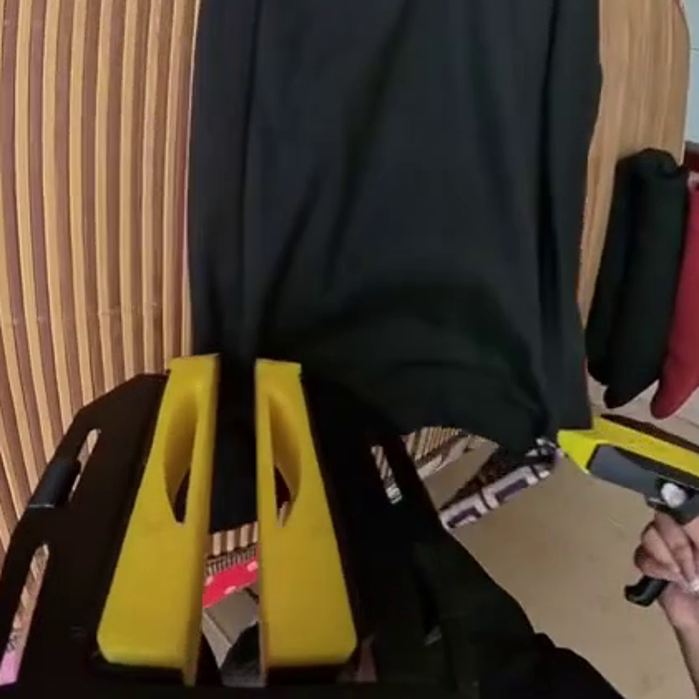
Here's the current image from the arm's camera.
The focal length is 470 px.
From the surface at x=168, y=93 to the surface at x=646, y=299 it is 28 in.
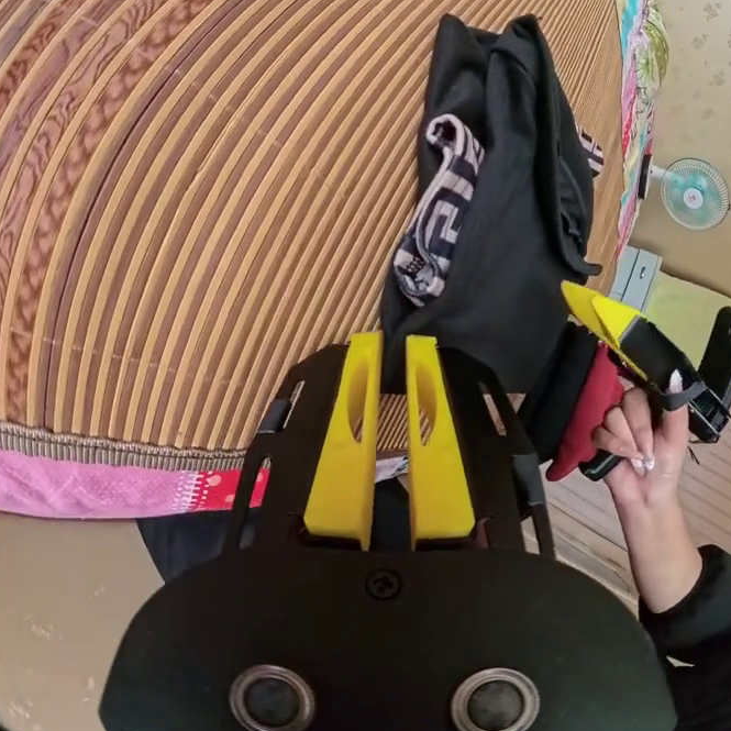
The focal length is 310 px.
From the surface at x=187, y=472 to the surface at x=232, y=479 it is 1 in.
